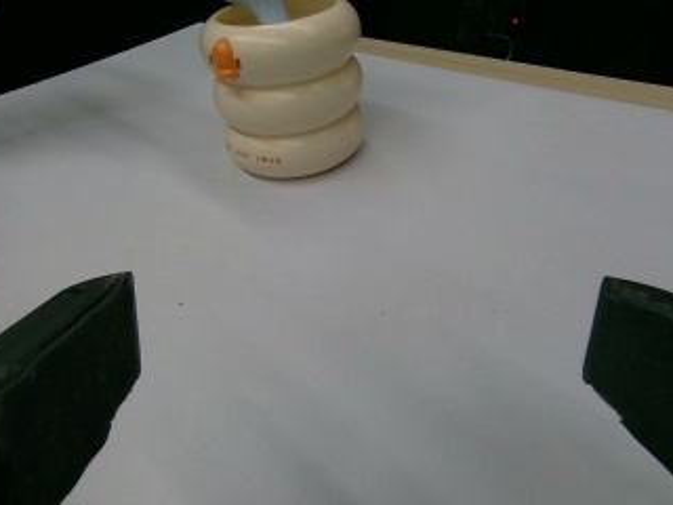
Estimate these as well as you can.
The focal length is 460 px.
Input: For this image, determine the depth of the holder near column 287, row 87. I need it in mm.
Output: Maybe 273 mm.
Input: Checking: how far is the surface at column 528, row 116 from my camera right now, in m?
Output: Estimated at 0.355 m.
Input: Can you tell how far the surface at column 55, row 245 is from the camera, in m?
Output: Somewhere near 0.289 m.
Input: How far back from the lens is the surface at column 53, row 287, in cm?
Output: Around 25.9 cm.
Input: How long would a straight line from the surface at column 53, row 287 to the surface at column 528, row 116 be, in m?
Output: It's about 0.350 m.
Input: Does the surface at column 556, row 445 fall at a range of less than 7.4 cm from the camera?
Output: no
